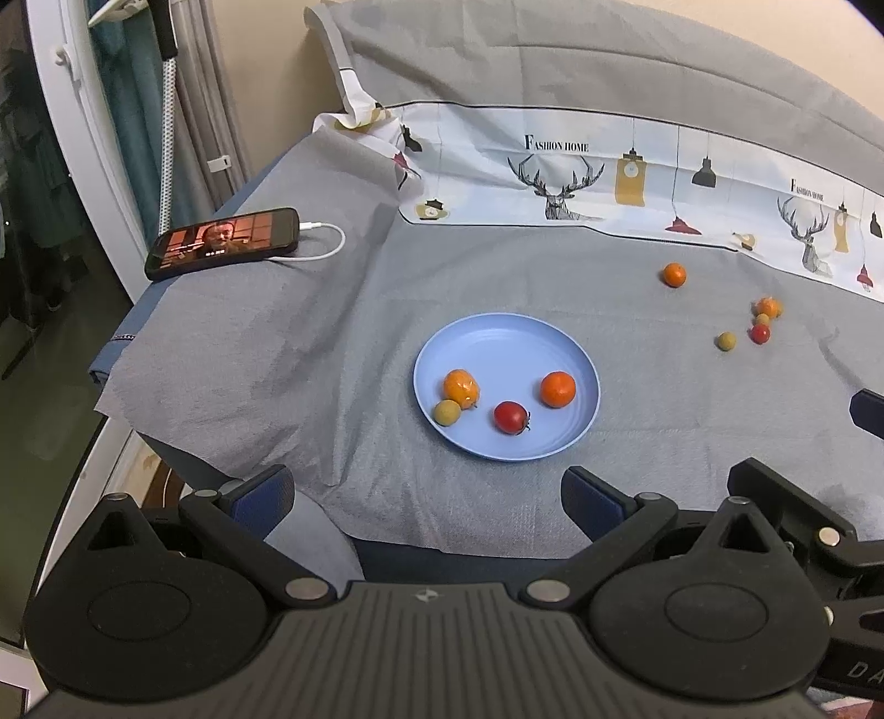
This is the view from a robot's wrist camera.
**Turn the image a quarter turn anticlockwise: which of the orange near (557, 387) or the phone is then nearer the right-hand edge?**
The orange

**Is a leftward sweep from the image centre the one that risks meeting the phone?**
Yes

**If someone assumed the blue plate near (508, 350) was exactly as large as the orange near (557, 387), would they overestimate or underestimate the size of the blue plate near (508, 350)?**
Underestimate

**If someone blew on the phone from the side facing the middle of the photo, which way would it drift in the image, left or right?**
Left

